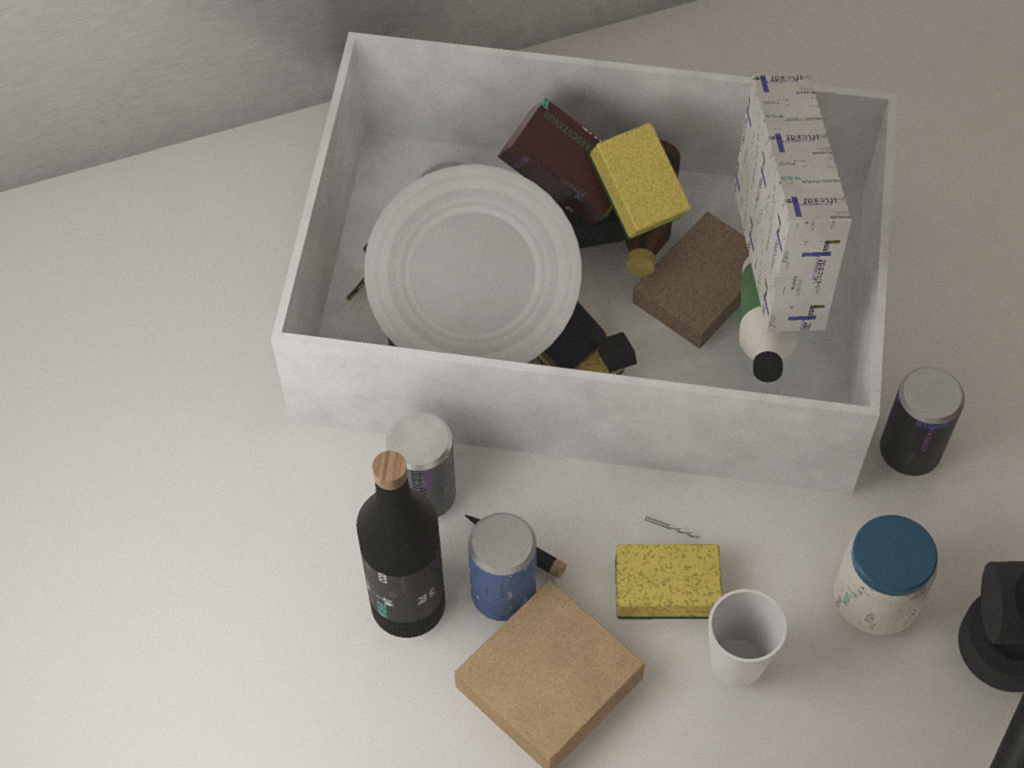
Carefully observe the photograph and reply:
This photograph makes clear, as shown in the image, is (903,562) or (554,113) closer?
(903,562)

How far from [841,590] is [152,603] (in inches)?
27.28

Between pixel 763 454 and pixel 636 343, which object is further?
pixel 636 343

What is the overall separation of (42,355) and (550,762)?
726mm

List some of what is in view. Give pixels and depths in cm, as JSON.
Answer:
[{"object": "bottle", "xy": [401, 552], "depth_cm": 165.5}]

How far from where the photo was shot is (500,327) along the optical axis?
1.901 metres

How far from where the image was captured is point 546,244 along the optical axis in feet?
6.266

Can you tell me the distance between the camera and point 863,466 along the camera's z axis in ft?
6.287

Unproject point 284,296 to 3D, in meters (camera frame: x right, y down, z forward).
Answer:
(-0.229, -0.088, 1.825)

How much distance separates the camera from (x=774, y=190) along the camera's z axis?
178.7cm

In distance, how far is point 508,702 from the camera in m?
1.741

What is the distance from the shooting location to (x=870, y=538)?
5.762 ft

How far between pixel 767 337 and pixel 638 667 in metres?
0.362

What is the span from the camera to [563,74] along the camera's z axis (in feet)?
6.534

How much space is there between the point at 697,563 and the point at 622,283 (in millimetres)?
364

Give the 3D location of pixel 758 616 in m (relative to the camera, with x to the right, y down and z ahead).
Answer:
(0.240, 0.227, 1.770)

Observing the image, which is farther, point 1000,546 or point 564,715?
point 1000,546

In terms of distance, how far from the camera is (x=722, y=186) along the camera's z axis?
2.096 m
